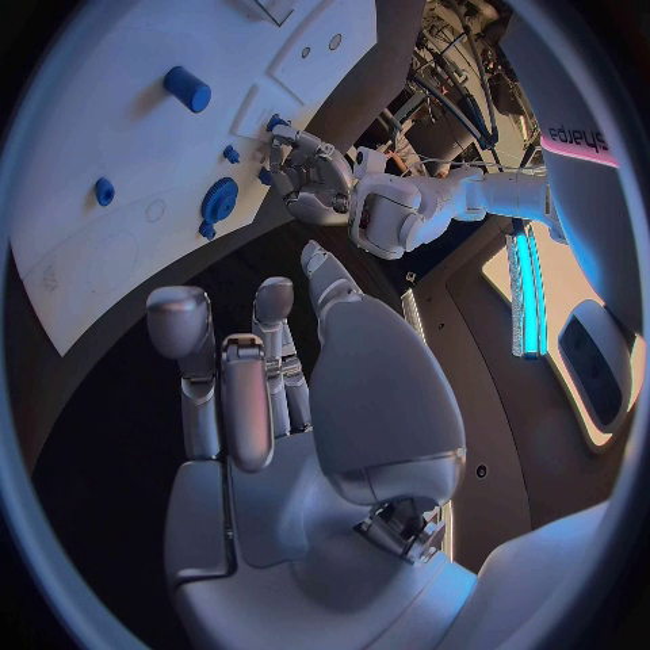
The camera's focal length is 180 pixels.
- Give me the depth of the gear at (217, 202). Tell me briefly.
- 0.202 m.
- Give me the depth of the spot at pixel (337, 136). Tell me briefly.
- 0.392 m.
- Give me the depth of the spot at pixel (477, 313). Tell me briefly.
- 1.462 m.
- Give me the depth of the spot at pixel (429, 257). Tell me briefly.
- 2.384 m.
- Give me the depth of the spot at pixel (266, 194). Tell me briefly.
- 0.347 m.
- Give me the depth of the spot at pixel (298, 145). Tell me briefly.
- 0.187 m.
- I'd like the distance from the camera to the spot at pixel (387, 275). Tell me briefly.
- Depth: 2.595 m.
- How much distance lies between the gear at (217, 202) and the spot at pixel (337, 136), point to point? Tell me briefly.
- approx 0.386 m
